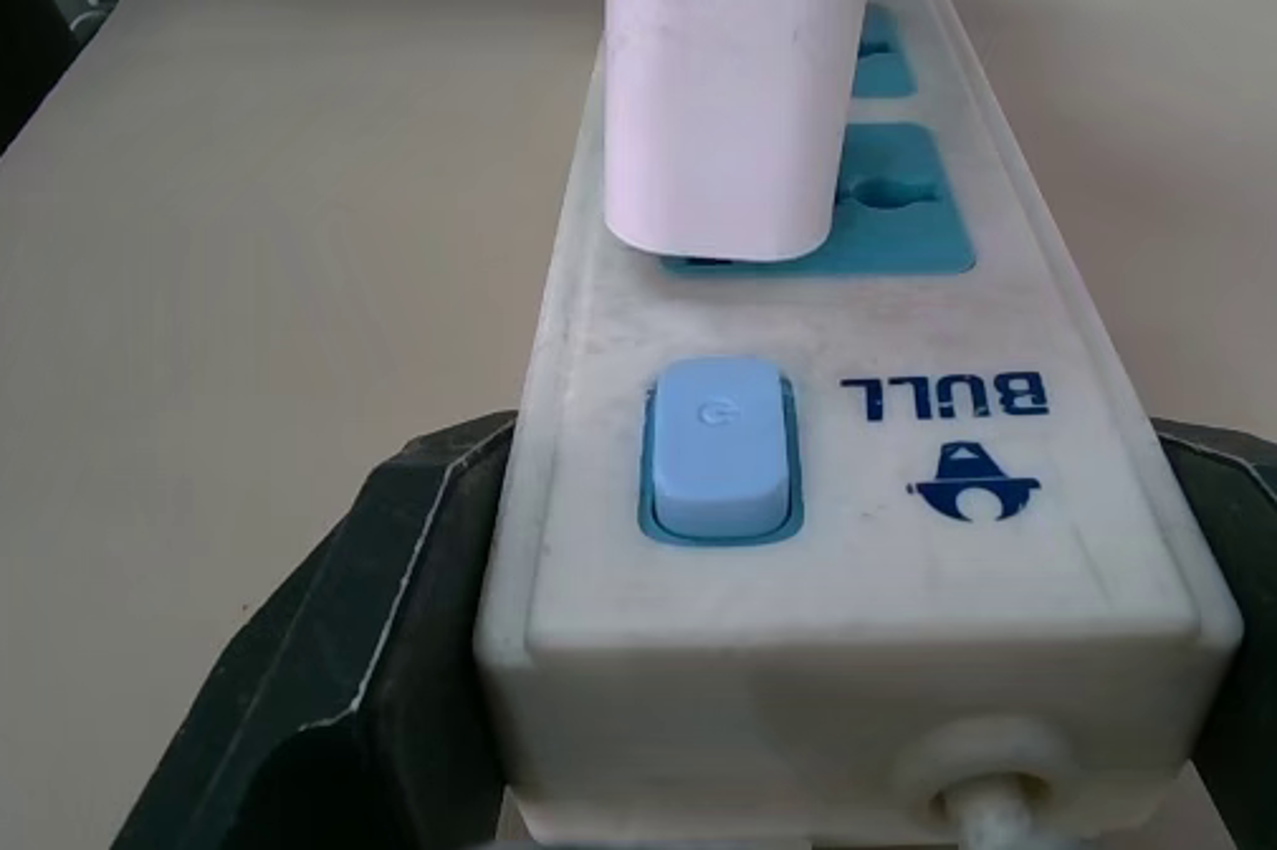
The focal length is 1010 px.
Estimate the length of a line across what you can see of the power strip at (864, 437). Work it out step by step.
Actual span ≈ 5.6 cm
Edges: (494, 542), (1122, 365)
Apparent span = sqrt((1122 - 494)^2 + (542 - 365)^2) = 652 px
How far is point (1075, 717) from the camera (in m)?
0.073
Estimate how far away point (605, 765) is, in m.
0.075
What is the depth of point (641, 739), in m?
0.074
